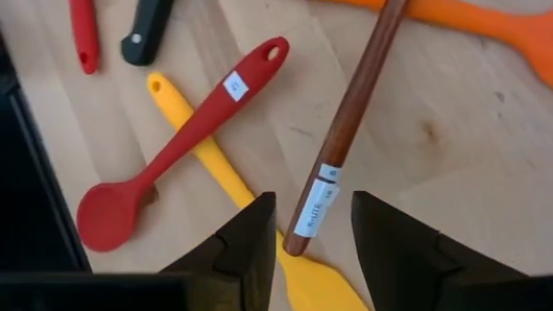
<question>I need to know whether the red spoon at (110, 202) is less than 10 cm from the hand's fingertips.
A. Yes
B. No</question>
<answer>B.</answer>
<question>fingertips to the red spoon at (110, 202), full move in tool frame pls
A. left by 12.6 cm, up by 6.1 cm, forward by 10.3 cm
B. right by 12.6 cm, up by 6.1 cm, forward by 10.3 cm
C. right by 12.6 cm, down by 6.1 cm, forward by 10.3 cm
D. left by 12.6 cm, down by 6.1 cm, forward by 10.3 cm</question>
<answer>D.</answer>
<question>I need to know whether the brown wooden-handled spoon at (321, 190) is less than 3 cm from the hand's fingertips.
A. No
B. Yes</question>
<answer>A.</answer>
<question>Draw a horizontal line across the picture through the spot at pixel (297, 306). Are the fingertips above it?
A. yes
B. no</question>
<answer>A.</answer>
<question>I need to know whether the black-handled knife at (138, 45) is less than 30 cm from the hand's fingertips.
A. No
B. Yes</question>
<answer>B.</answer>
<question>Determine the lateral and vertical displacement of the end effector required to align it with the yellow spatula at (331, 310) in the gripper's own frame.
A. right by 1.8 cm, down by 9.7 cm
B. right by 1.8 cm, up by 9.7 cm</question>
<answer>A.</answer>
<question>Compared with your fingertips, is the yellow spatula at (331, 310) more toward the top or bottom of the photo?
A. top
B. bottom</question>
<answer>B.</answer>
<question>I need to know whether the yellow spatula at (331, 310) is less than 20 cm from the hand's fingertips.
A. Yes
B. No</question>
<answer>A.</answer>
